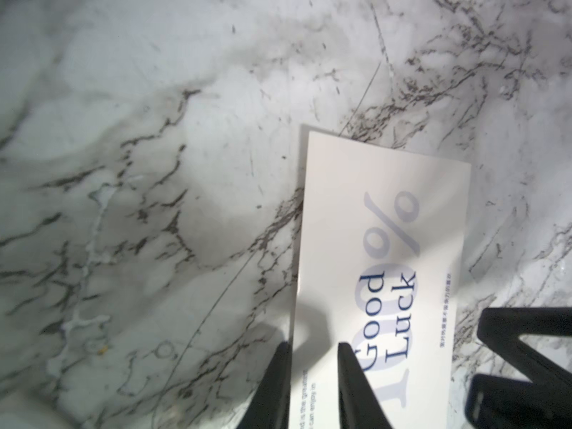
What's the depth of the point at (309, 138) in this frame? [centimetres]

8.4 centimetres

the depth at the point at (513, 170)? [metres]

0.117 metres

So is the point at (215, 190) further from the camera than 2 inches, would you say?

Yep

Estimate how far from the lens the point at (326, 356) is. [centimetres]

9.1 centimetres

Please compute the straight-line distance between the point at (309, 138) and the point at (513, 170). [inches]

4.7 inches

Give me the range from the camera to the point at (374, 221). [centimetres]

9.4 centimetres

